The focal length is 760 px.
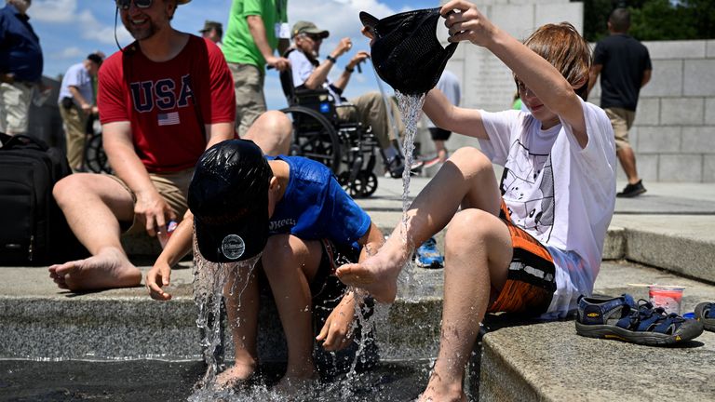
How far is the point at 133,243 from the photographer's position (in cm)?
389

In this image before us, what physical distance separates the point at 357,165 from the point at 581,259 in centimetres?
434

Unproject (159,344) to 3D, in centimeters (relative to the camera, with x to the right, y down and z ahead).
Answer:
(-76, 55, 289)

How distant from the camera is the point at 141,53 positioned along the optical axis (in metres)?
3.69

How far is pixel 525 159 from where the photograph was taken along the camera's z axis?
8.55 feet

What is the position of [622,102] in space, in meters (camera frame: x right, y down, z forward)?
(2.76, -1.02, 7.89)

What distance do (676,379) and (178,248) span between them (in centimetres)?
175

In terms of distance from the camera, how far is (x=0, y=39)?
7.56 m

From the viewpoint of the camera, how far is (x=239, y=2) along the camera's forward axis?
5.58m

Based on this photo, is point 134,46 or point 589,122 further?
point 134,46

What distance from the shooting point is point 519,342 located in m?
2.13

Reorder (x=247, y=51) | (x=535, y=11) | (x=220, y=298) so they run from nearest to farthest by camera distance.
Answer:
(x=220, y=298) < (x=247, y=51) < (x=535, y=11)

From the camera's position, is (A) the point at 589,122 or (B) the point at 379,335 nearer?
(A) the point at 589,122

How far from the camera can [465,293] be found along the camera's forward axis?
219 centimetres

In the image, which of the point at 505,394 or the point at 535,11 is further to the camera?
the point at 535,11

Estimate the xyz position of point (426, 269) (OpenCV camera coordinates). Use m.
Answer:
(0.32, 0.32, 3.52)

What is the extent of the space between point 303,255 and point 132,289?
35.4 inches

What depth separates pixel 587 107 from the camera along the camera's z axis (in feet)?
7.47

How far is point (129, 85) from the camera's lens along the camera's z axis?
362 centimetres

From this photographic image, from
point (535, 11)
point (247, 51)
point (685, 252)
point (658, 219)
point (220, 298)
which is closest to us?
point (220, 298)

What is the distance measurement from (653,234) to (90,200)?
2.66 metres

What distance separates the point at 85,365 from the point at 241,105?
2.80 meters

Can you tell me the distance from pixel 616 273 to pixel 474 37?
1922 mm
